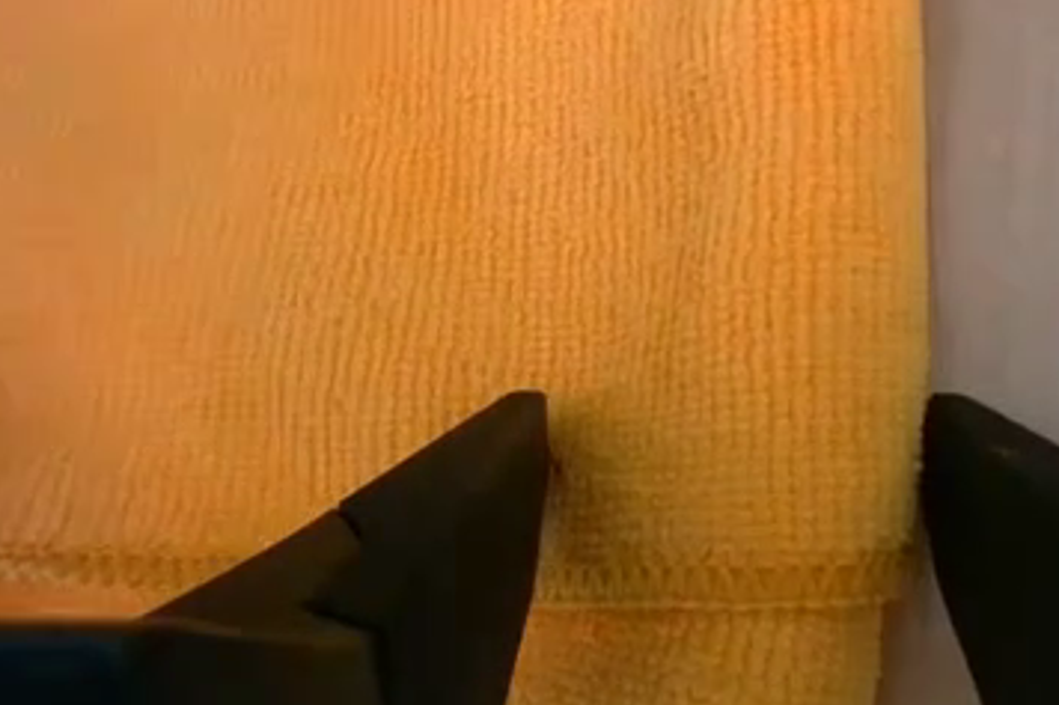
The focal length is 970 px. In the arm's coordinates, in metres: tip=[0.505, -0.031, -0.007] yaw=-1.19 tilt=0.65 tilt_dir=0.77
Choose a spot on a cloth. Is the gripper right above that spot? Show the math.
Cloth: pixel (584, 179)
Spot straight below the gripper: (743, 445)
Error right in the picture ≈ -0.018 m
Error up in the picture ≈ 0.032 m
Picture right, in the arm's axes = (cos(yaw), sin(yaw)) = (cos(-1.19), sin(-1.19)) = (0.372, -0.928)
Picture up, in the arm's axes = (-sin(yaw), cos(yaw)) = (0.928, 0.372)
Move = error right · picture right + error up · picture up = -0.018 · (0.372, -0.928) + 0.032 · (0.928, 0.372) = (0.023, 0.029) m
New position = tip + move = (0.505, -0.031) + (0.023, 0.029) = (0.528, -0.002) m
Length of the move = √(0.023² + 0.029²) = 0.037 m
Lined up (within 0.02 m)? 0.037 ≥ 0.02, so no
